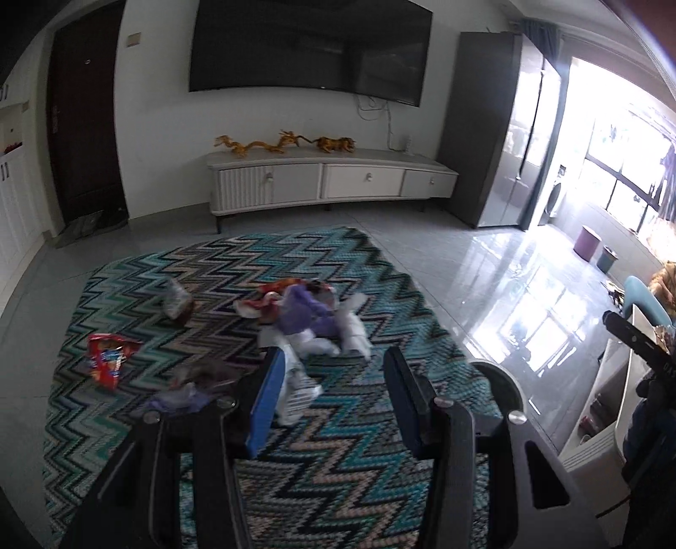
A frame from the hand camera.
> Which is closer to where the photo was taken from, the point at (234, 144) or the zigzag cloth at (347, 456)? Answer in a sentence.
In the depth comparison of the point at (234, 144) and the zigzag cloth at (347, 456), the closer one is the zigzag cloth at (347, 456).
> The point at (328, 293) is how far from the camera? A rough figure will do. Answer in a sentence.
Relative to the camera, the point at (328, 293) sits at a depth of 36 centimeters.
> Looking at this photo, is the point at (249, 340) or the point at (250, 433) farther from where the picture was taken? Answer in a sentence.
Given the point at (249, 340) and the point at (250, 433), the farther one from the lens is the point at (249, 340).
> Need depth of the point at (419, 110) from the camera. A rough figure will do. Answer in a sentence.
From the lens, the point at (419, 110) is about 164 centimeters away.
> Report the depth value at the point at (273, 218). A rough figure will do. Answer in a sentence.
The z-distance from the camera to the point at (273, 218) is 152 centimeters.
> How far is the point at (452, 75) from me, looking through this camera? A rough figure will do. Tell me briefly.
The depth of the point at (452, 75) is 149 centimeters.
